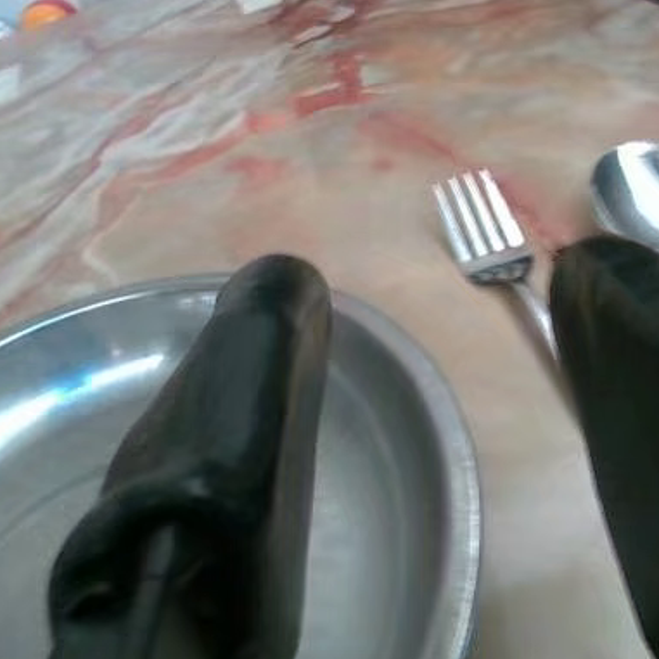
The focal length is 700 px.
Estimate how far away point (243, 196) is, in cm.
32.4
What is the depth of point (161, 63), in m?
0.527
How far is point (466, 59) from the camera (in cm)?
38.3
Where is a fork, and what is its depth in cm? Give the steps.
Pixel: (481, 232)
Edge pixels: (474, 281), (531, 253)
Apparent span = √((531 − 474)² + (281 − 253)²) = 64 px
Actual span ≈ 2.2 cm
Distance = focal length × actual span / apparent span = 700 × 2.2 / 64 = 24.1 cm
